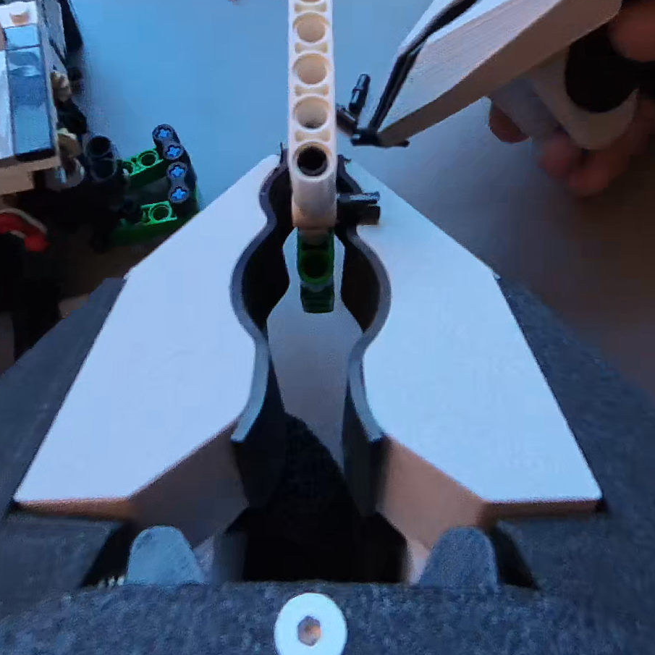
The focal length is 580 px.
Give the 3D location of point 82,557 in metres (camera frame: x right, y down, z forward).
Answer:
(-0.025, 0.022, 0.063)

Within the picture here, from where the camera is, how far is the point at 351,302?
0.369 ft

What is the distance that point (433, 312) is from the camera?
91 millimetres

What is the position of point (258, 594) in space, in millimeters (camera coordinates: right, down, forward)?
(-6, 23, 57)

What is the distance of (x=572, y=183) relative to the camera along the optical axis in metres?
0.197

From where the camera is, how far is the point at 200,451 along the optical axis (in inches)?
2.82

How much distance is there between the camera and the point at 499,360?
0.275ft

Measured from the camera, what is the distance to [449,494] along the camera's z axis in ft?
0.230

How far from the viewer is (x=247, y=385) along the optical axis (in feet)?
0.260

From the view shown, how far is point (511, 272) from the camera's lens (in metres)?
0.192

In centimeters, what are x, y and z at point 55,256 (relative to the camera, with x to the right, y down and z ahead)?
(-8.4, -2.3, 17.8)

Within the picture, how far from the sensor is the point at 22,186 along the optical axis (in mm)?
130
